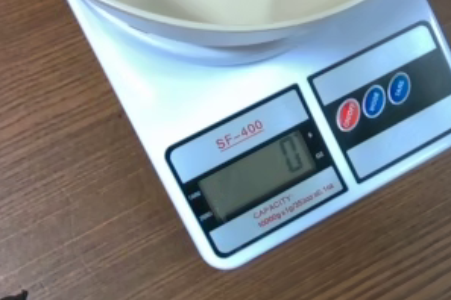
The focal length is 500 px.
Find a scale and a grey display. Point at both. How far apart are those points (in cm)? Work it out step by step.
Scale: pixel (281, 134), depth: about 22.5 cm
Grey display: pixel (278, 164), depth: about 22.5 cm
Difference across the image: about 1.4 cm
Depth difference = 22.5 - 22.5 = 0.0 cm
Distance = sqrt(difference across the image^2 + depth difference^2) = sqrt(1.4^2 + 0.0^2) = 1.4 cm
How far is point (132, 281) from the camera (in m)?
0.230
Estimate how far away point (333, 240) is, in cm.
24.6
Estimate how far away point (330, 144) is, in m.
0.230
